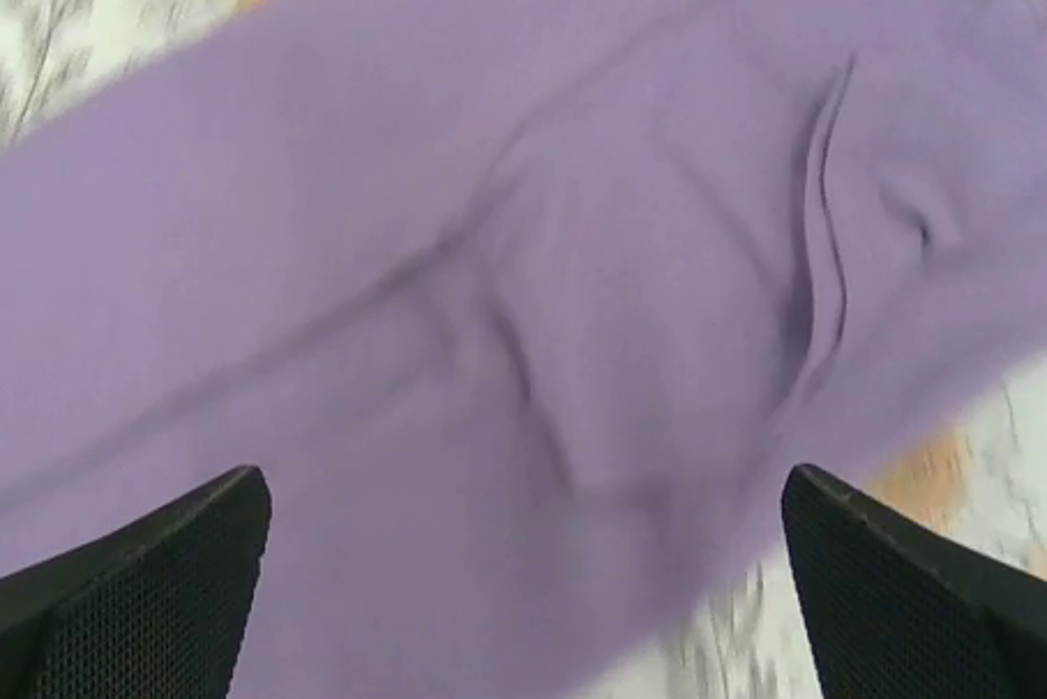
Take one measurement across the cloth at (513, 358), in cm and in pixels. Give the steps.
True span: about 24.0 cm
Endpoints: (274, 5), (684, 610)
Span in pixels = sqrt((684 - 274)^2 + (610 - 5)^2) = 731 px
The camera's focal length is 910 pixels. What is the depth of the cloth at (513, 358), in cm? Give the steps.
Depth = focal length * true span / span in pixels = 910 * 24.0 / 731 = 29.9 cm
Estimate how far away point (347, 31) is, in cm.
30.3
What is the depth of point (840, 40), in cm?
30.8
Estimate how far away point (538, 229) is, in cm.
29.6
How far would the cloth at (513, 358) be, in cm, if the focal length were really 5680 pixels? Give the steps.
Depth = focal length * true span / span in pixels = 5680 * 24.0 / 731 = 186.5 cm
